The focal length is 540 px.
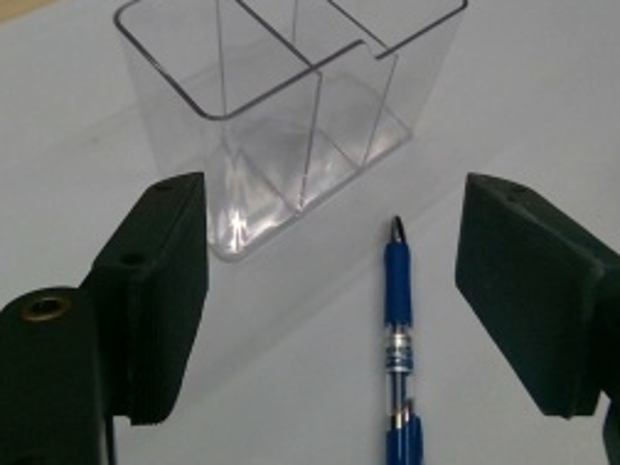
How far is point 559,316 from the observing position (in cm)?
8.0

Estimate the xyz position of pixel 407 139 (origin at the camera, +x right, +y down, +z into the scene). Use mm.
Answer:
(52, -50, 285)

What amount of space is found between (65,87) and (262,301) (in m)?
0.164

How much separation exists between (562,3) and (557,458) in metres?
0.284

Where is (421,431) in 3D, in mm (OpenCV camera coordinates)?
(44, 78, 213)

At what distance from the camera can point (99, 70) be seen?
0.955ft

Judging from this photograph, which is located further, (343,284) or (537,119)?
(537,119)

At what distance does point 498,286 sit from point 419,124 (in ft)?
0.689

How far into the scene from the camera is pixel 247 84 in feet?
0.768

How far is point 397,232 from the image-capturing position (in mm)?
249

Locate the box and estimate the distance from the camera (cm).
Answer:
(291, 87), 16.6 cm

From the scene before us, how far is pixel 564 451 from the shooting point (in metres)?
0.217

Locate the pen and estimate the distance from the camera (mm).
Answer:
(399, 321), 226 mm

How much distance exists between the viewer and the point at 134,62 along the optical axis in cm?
17.9

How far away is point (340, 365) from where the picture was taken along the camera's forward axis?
8.88 inches

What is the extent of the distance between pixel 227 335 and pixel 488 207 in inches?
6.09

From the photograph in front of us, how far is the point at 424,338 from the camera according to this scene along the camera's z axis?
9.23 inches

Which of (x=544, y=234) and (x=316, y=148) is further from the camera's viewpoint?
(x=316, y=148)

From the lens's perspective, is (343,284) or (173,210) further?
(343,284)
